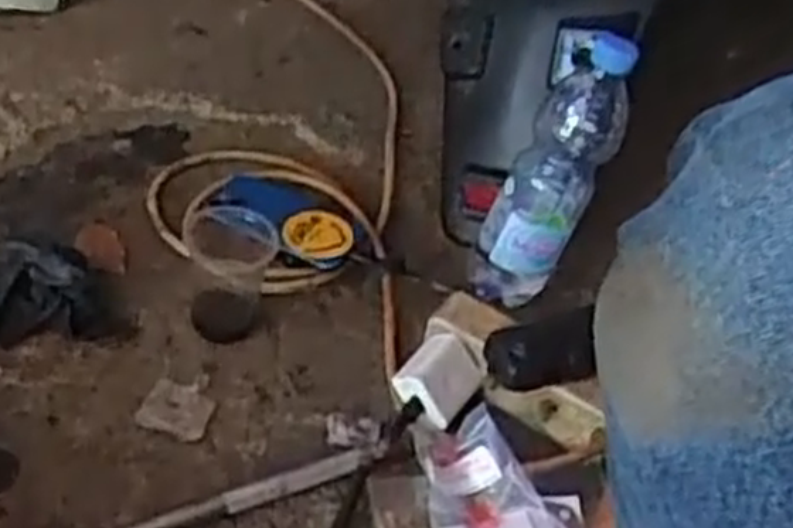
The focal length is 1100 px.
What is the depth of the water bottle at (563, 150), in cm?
87.6
